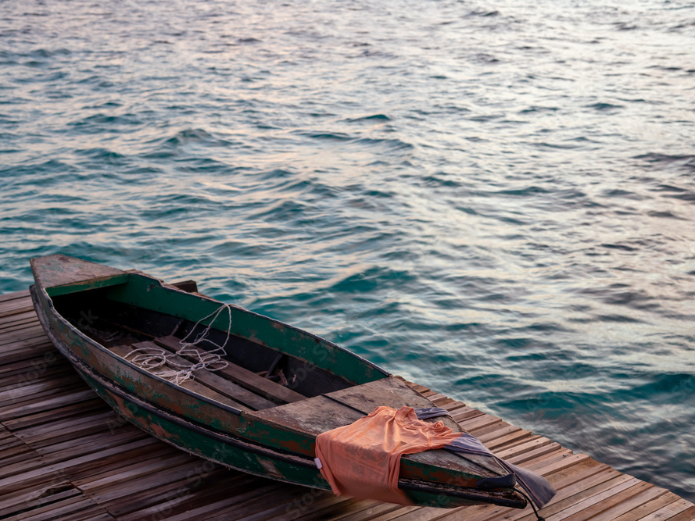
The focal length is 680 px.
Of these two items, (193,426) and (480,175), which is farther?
(480,175)

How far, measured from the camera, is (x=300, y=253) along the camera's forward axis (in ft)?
42.7

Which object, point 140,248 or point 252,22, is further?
point 252,22

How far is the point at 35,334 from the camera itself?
7756 millimetres

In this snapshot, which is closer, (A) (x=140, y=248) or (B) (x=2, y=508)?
(B) (x=2, y=508)

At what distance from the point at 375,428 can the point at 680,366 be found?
21.5 ft

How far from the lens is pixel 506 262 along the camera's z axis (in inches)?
488

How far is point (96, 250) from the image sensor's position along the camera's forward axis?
13225 mm

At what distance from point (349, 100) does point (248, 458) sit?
1899 centimetres

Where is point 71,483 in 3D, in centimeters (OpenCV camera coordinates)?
(-213, 172, 523)

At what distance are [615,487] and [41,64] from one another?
1039 inches

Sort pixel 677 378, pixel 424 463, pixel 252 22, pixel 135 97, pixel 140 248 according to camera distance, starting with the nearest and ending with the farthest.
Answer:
1. pixel 424 463
2. pixel 677 378
3. pixel 140 248
4. pixel 135 97
5. pixel 252 22

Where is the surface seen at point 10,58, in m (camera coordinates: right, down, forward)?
(-13.15, -7.87, 26.48)

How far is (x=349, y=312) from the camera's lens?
1115 cm

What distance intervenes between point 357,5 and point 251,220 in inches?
1113

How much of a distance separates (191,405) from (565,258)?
29.4 feet

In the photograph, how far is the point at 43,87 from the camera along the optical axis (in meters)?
23.2

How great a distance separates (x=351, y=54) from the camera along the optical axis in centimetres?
2841

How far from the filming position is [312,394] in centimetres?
597

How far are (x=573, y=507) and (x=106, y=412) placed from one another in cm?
408

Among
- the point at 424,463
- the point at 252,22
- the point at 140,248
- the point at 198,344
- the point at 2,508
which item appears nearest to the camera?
the point at 424,463

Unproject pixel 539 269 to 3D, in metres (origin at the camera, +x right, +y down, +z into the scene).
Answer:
(3.43, 0.15, 12.12)

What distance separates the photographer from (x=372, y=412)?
480 centimetres
